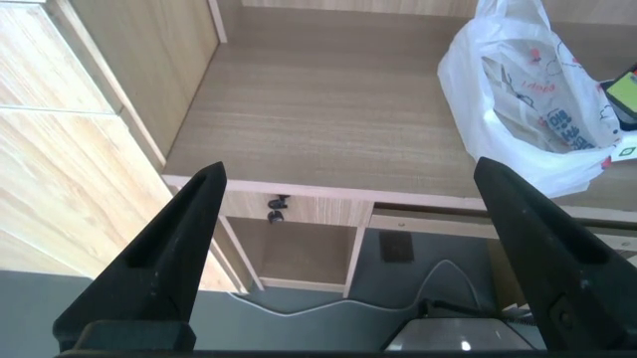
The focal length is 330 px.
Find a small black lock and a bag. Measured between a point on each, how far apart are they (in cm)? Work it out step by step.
Small black lock: pixel (275, 215), depth: about 52.1 cm
Bag: pixel (535, 118), depth: about 52.3 cm
Gap in the image plane: about 44.1 cm
Depth gap = 52.3 - 52.1 = 0.2 cm
Distance = sqrt(gap in the image plane^2 + depth gap^2) = sqrt(44.1^2 + 0.2^2) = 44.1 cm
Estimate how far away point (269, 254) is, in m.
1.00
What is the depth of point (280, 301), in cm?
104.9
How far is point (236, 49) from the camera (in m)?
0.63
